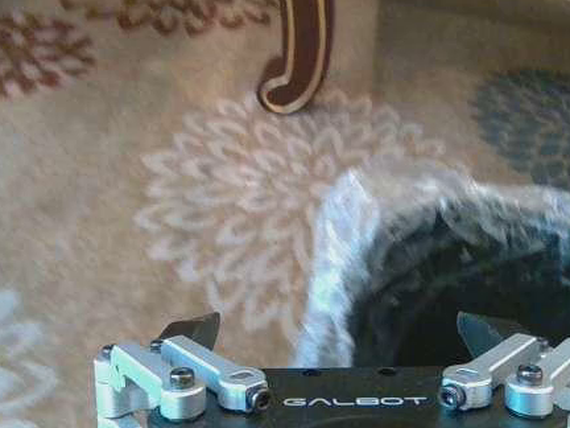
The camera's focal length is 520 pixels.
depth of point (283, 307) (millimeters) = 559
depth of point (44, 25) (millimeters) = 843
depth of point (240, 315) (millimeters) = 547
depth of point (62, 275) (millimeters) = 554
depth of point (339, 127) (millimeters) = 768
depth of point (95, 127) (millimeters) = 706
